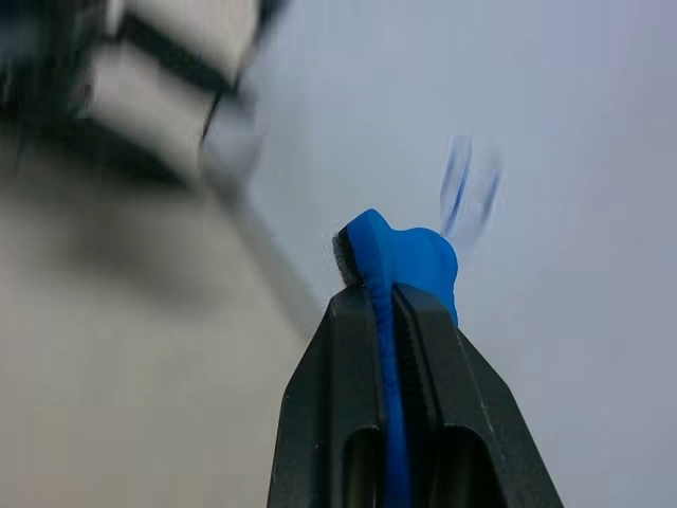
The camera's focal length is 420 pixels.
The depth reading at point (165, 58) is 17cm.
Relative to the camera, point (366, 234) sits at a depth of 10cm.
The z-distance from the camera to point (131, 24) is 17cm.
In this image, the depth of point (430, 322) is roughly 7cm.
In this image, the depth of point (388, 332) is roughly 8cm.
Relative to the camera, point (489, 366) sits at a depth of 7cm.
